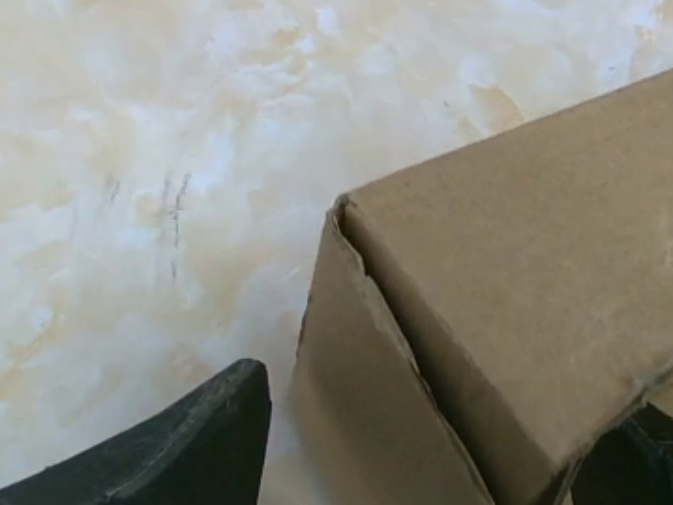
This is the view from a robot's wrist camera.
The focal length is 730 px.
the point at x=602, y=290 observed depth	9.2 cm
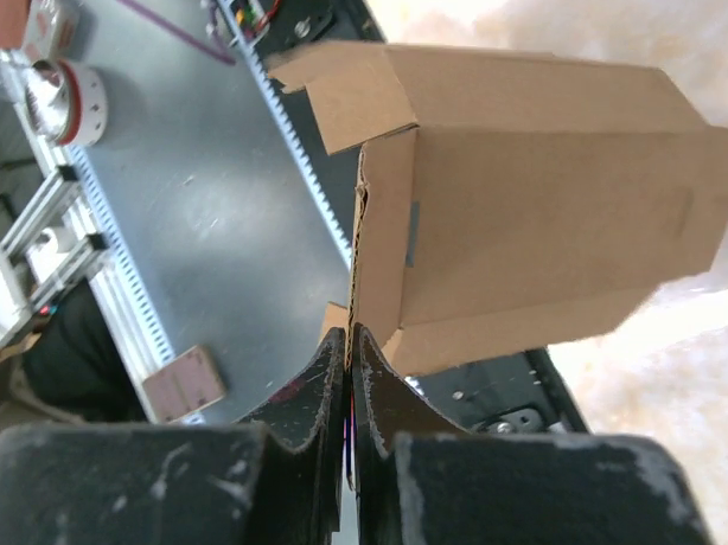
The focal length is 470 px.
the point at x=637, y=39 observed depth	33.6 cm
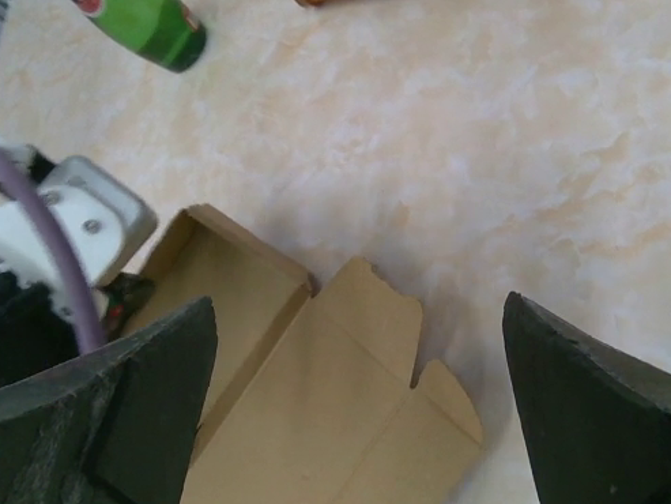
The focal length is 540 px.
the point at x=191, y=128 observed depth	51.8 cm
